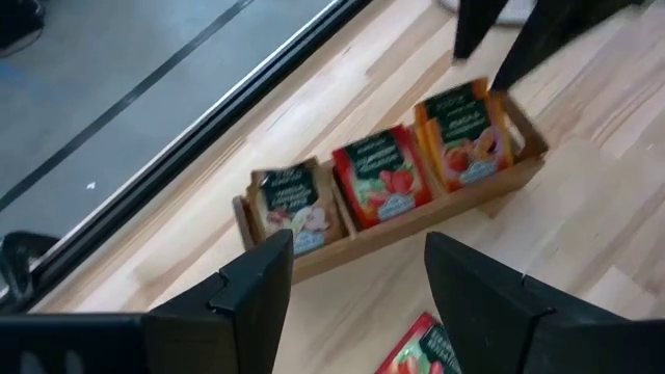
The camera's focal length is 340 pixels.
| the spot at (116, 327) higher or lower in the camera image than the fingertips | lower |
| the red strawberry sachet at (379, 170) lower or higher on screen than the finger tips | higher |
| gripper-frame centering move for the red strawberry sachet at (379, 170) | right 2.6 cm; down 2.4 cm |
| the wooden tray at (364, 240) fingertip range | 16.3 cm |
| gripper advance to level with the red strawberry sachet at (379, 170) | 16.9 cm |
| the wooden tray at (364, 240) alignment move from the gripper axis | right 1.3 cm; down 7.5 cm |
